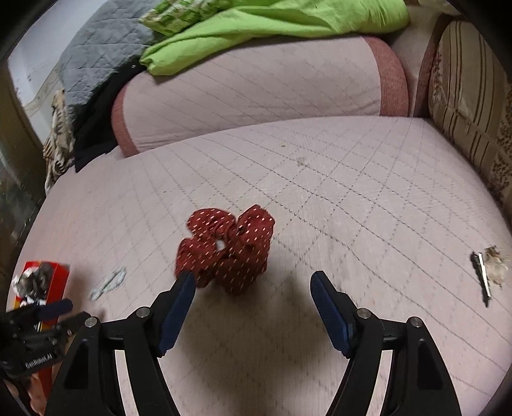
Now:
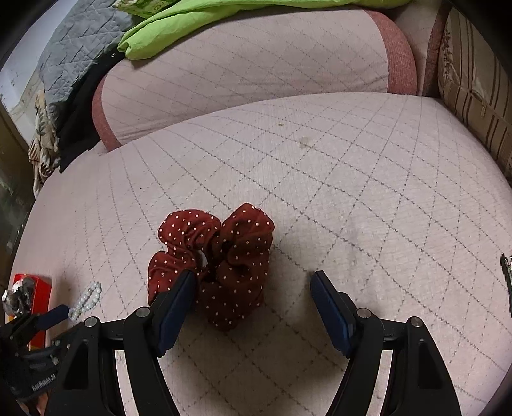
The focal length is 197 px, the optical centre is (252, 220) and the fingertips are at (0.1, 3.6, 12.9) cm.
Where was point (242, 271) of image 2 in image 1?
[252, 249]
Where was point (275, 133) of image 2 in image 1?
[277, 153]
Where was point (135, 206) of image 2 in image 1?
[160, 205]
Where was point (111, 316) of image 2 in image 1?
[133, 295]
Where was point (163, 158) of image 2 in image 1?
[184, 168]
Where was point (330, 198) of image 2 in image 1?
[317, 204]
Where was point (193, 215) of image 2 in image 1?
[214, 212]
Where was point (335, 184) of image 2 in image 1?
[321, 194]
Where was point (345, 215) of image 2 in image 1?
[327, 216]
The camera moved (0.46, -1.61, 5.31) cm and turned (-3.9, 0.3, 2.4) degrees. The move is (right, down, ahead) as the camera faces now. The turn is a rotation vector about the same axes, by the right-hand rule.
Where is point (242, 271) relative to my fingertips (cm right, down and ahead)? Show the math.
In image 1: (252, 249)
Lens distortion: small
Without the rotation = (252, 249) rotated by (3.9, -0.3, -2.4) degrees = (252, 235)
Disparity in y = 235 - 271 = -36 px
Pixels from centre = 235 - 220 = 15 px
Depth = (focal length * move down - pixels from centre * move ahead) / disparity = (197 * (-1.61) - 15 * 5.31) / (-36) = (-317.17 - 79.65) / (-36) = -396.82 / (-36) = 11.0 cm
Right of the camera = (x - centre x) * depth / focal length = (242 - 252) * 11.0 / 197 = -0.6 cm
Down from the camera = (y - centre y) * depth / focal length = (271 - 220) * 11.0 / 197 = 2.8 cm
Offset = (right, down, depth) - fingertips = (-0.6, 2.8, 11.0) - (0.1, 3.6, 12.9) = (-0.7, -0.8, -1.9) cm
Is that point where the fingertips would close? maybe
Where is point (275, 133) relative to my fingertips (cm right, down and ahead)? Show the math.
In image 1: (277, 153)
Lens distortion: small
Without the rotation = (277, 153) rotated by (3.9, -0.3, -2.4) degrees = (273, 137)
Disparity in y = 137 - 133 = 4 px, too small to triangulate
Depth by eye ~ 21.9 cm
Right of the camera ~ 2.7 cm
Down from the camera ~ -10.4 cm
Offset = (right, down, depth) - fingertips = (2.7, -10.4, 21.9) - (0.1, 3.6, 12.9) = (2.6, -14.0, 9.0) cm
Is that point where the fingertips would close? no
